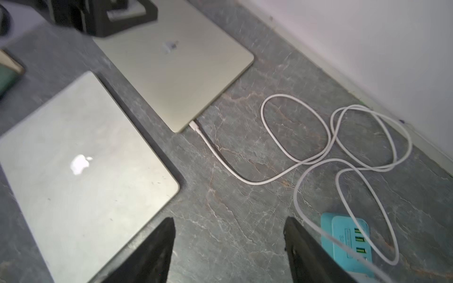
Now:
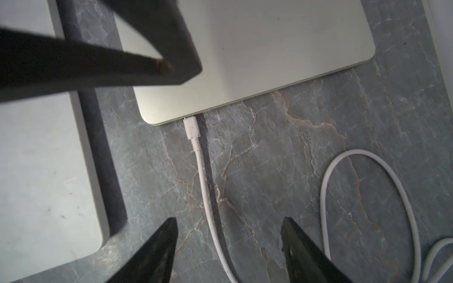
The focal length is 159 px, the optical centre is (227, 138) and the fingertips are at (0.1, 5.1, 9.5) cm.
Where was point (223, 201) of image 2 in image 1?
[222, 149]
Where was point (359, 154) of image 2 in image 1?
[272, 97]
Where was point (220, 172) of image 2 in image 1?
[214, 138]
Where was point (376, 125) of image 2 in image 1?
[274, 82]
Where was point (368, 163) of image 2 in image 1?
[279, 99]
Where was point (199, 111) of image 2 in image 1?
[194, 116]
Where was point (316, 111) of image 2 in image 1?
[244, 91]
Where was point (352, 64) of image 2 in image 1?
[247, 65]
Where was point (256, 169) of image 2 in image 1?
[230, 128]
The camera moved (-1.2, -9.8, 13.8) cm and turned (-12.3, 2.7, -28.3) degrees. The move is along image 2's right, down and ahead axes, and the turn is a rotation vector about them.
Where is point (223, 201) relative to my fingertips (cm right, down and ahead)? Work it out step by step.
Same point in image 1: (222, 149)
Lens distortion: small
Without the rotation = (222, 149) rotated by (12.3, -2.7, 28.3) degrees = (218, 110)
Disparity in y = 110 − 201 = -91 px
Pixels from centre = 110 − 138 = -28 px
Depth = (focal length × move down − pixels from centre × move ahead) / disparity = (159 × (-9.8) − (-28) × 13.8) / (-91) = (-1558.2 − (-386.4)) / (-91) = -1171.8 / (-91) = 12.9 cm
Right of the camera ≈ -0.3 cm
Down from the camera ≈ 4.8 cm
Offset = (right, down, depth) − fingertips = (-0.3, 4.8, 12.9) − (0.1, 5.1, 9.5) = (-0.4, -0.3, 3.4) cm
If I closed now, would that point be between the fingertips? no
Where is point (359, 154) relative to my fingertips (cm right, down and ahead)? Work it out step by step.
Same point in image 1: (272, 97)
Lens distortion: small
Without the rotation = (272, 97) rotated by (12.3, -2.7, 28.3) degrees = (290, 87)
Disparity in x = 290 − 359 = -69 px
Pixels from centre = 290 − 227 = 63 px
Depth = (focal length × move right − pixels from centre × move ahead) / disparity = (159 × (-1.2) − 63 × 13.8) / (-69) = (-190.8 − 869.4) / (-69) = -1060.2 / (-69) = 15.4 cm
Right of the camera = (x − centre x) × depth / focal length = (359 − 227) × 15.4 / 159 = 12.8 cm
Down from the camera = (y − centre y) × depth / focal length = (154 − 138) × 15.4 / 159 = 1.5 cm
Offset = (right, down, depth) − fingertips = (12.8, 1.5, 15.4) − (0.1, 5.1, 9.5) = (12.7, -3.6, 5.9) cm
If I closed now, would that point be between the fingertips? no
